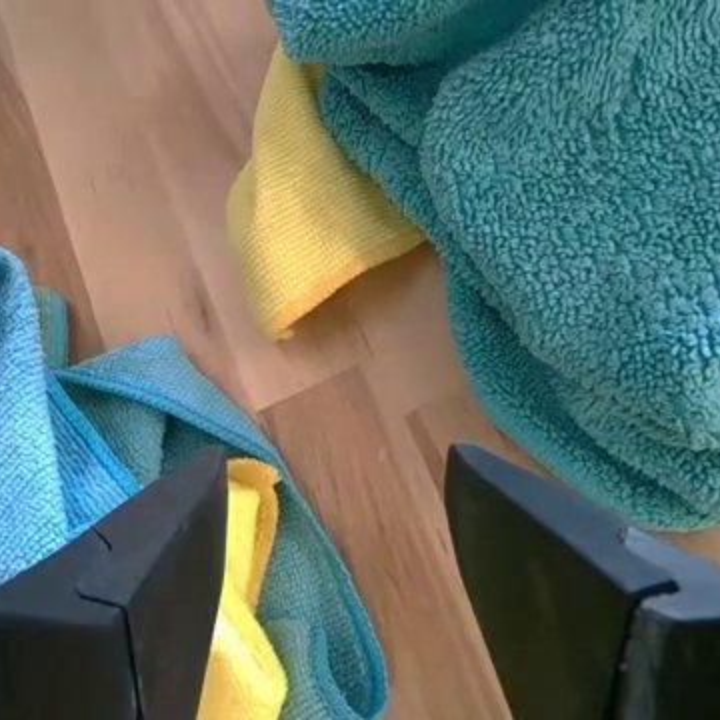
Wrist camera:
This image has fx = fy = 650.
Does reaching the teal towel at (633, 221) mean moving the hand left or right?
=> Confirmed: right.
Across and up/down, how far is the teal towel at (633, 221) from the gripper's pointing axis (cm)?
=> It's 7.4 cm right and 3.2 cm up.
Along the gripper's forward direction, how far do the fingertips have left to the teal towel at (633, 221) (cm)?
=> It's 6.4 cm.
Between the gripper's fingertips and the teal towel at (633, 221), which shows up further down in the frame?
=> In the frame, the gripper's fingertips appear further down.
